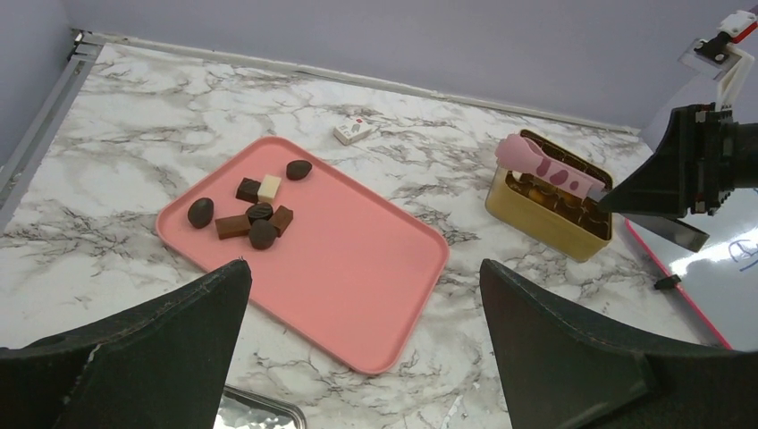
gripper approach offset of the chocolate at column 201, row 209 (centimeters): 20.5
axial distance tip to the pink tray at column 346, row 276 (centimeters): 16.1
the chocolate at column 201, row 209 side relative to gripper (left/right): left
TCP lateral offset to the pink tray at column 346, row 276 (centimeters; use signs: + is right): -3.4
